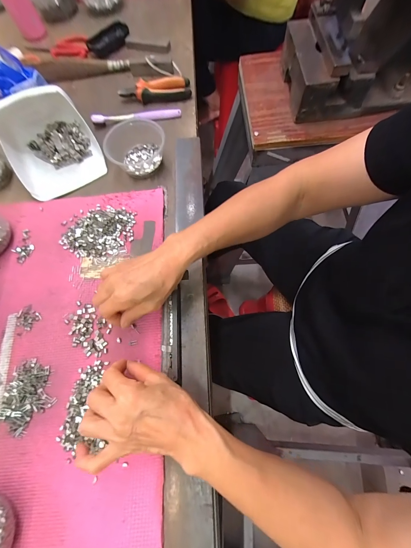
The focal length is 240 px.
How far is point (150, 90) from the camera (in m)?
0.496
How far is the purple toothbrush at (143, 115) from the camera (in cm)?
49.1
